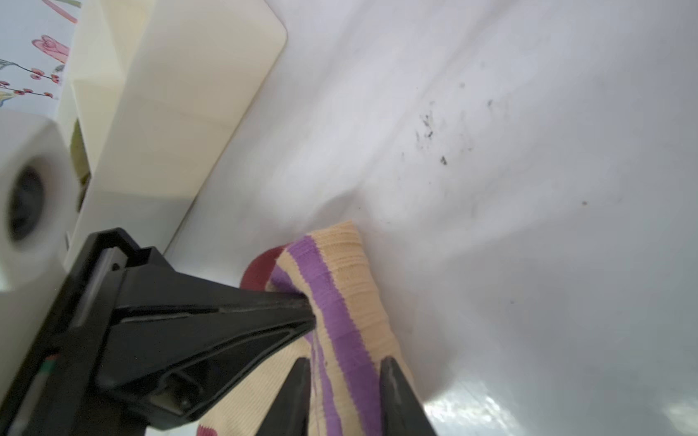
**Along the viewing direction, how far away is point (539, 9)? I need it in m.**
roughly 0.100 metres

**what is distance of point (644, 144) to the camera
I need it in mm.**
roughly 86 millimetres

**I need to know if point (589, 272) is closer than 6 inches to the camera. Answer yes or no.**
yes

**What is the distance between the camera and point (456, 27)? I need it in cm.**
roughly 11.6 centimetres

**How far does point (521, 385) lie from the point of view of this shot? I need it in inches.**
roughly 4.1 inches

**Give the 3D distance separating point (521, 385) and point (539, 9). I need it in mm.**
roughly 128 millimetres

